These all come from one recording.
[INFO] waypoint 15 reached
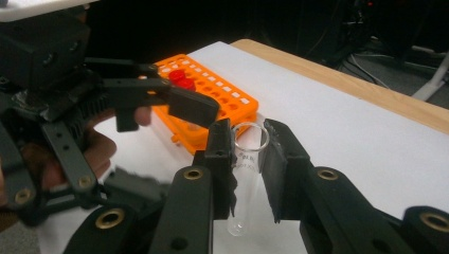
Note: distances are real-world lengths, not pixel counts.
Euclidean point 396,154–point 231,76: 32.2 centimetres.
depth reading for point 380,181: 28.4 centimetres.
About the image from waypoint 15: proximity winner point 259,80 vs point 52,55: Point 52,55.
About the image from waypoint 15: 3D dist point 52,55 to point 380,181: 35.2 centimetres.
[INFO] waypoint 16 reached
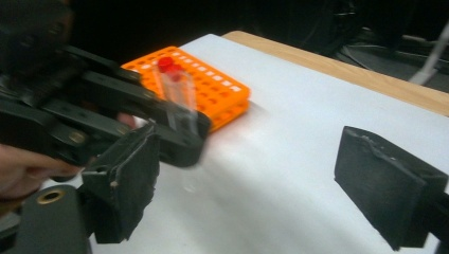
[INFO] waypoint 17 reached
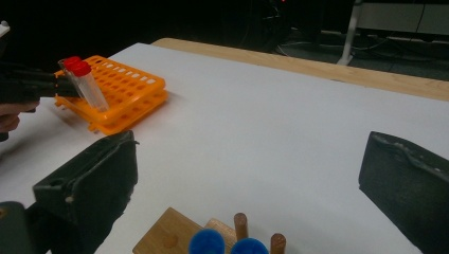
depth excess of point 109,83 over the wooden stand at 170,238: 25.8 centimetres.
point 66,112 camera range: 43.0 centimetres.
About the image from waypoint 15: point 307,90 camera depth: 43.9 centimetres.
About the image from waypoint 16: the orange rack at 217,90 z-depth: 35.0 centimetres.
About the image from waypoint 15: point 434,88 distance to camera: 134.3 centimetres.
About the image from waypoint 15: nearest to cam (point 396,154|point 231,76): Point 396,154.
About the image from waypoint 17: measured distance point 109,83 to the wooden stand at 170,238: 34.1 centimetres.
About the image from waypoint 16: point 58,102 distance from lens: 13.0 centimetres.
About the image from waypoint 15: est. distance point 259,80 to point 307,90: 9.8 centimetres.
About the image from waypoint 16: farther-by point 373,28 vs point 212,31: 23.0 centimetres.
